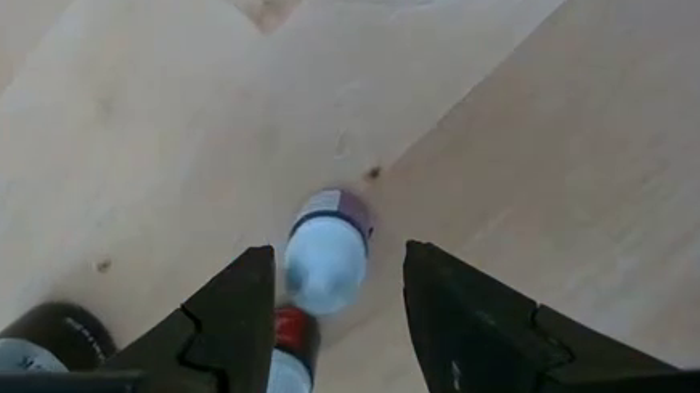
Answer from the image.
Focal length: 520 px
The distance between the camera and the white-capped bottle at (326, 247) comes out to 0.113 m.
